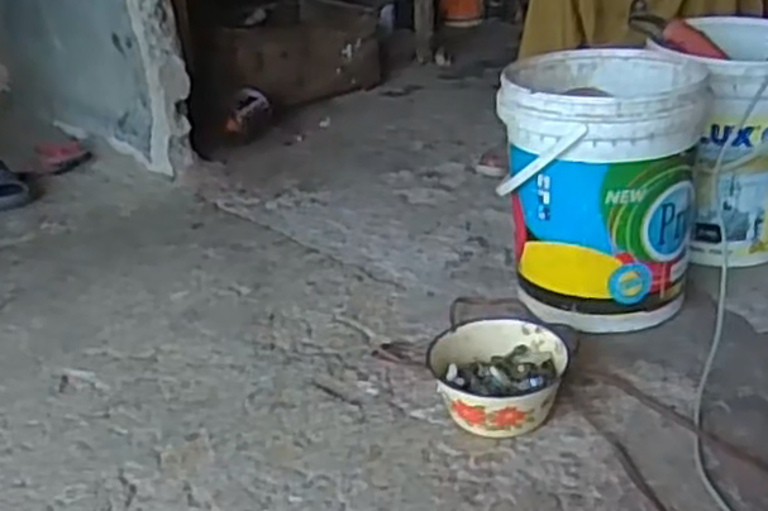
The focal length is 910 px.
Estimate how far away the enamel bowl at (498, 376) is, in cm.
124.1
